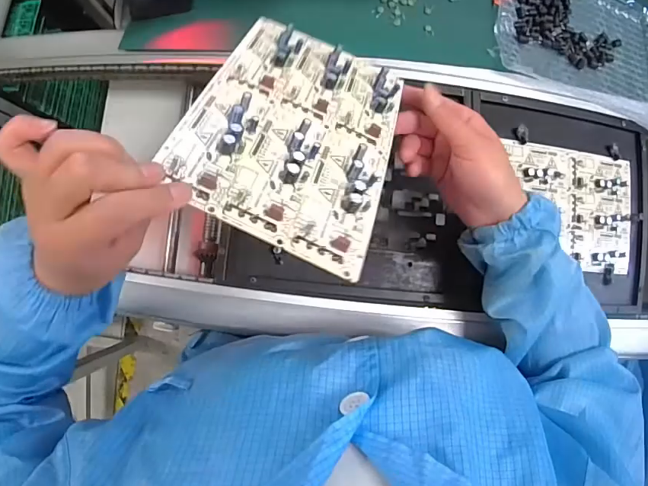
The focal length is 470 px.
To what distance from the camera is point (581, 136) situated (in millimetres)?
496

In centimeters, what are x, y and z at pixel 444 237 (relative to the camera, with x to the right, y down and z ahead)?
(13.1, -0.5, 49.7)

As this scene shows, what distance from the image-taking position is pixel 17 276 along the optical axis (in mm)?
268

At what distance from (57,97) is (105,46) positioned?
1.158 feet

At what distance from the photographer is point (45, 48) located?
47.7cm

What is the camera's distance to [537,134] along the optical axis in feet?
1.62

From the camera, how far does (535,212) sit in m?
0.36

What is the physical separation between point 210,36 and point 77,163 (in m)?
0.35

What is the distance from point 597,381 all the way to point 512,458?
18.0 centimetres

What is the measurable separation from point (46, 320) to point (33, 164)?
113 millimetres

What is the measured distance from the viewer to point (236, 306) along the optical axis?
49.2 cm

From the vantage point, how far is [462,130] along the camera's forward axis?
13.90 inches

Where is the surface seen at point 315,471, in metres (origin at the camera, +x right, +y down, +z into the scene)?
(0.002, 0.123, 0.233)

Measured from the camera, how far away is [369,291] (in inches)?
19.25

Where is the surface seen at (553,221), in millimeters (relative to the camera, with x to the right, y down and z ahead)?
(197, -14, 363)

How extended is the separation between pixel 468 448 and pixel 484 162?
210 mm

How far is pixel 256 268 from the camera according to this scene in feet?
1.57
